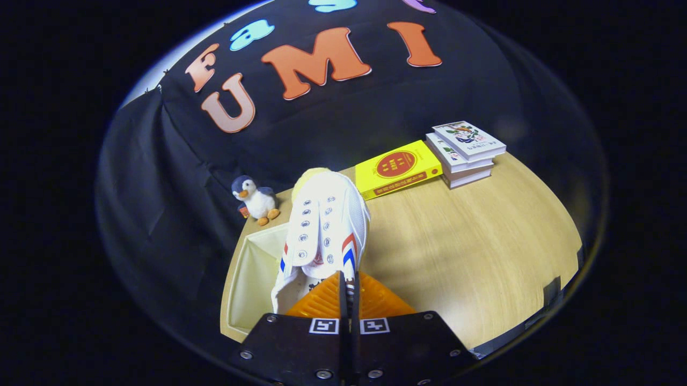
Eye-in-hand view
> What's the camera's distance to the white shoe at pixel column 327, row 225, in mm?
It's roughly 165 millimetres from the lens.
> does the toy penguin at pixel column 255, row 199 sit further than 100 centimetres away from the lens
no
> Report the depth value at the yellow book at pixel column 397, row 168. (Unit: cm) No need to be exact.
The camera is 53 centimetres from the yellow book at pixel column 397, row 168.
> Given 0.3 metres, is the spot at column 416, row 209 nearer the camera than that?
no
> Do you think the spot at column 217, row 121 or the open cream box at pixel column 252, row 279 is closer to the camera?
The open cream box at pixel column 252, row 279 sits closer.
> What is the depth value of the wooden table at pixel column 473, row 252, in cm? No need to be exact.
It's roughly 29 centimetres from the lens.
